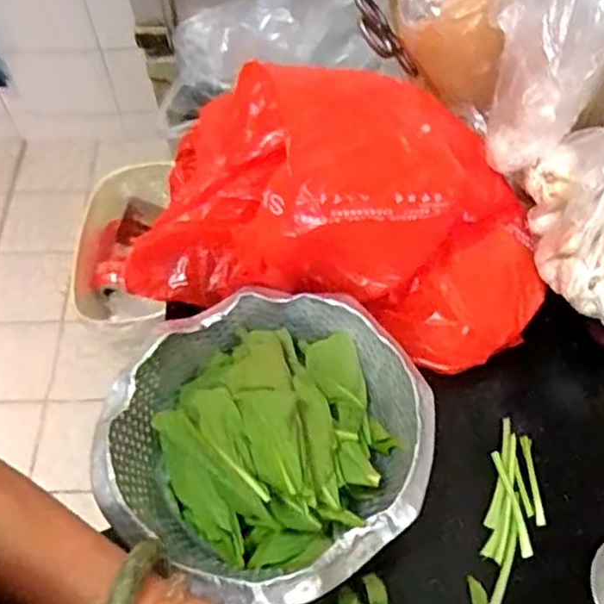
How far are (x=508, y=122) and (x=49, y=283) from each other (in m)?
1.381

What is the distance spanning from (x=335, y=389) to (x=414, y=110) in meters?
0.222

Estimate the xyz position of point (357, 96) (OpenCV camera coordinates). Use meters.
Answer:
(0.039, -0.144, 0.471)

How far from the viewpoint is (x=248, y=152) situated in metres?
0.541

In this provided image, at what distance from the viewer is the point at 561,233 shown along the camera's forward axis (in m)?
0.537

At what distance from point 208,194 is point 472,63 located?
0.930 ft

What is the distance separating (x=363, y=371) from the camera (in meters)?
0.571

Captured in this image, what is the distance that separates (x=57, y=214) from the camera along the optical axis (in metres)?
1.848

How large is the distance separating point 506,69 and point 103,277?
57.0 cm

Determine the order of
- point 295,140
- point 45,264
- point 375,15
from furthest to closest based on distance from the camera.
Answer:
point 45,264
point 375,15
point 295,140

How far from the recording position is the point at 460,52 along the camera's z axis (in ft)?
2.031

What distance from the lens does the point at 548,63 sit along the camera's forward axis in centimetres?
49.8

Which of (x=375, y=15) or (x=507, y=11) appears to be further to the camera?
(x=375, y=15)

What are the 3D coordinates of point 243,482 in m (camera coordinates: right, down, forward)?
(-0.041, 0.127, 0.480)

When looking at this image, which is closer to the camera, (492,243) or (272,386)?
(272,386)

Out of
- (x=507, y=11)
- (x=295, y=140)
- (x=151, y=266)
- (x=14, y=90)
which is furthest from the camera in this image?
(x=14, y=90)

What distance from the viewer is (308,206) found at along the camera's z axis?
1.528 feet

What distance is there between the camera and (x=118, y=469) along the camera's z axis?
514 mm

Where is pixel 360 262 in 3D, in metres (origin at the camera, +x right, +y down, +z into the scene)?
(0.047, -0.032, 0.541)

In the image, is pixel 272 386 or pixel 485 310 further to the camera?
pixel 485 310

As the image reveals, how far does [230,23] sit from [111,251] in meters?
0.356

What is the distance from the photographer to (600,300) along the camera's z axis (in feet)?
1.683

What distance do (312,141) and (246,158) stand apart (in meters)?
0.101
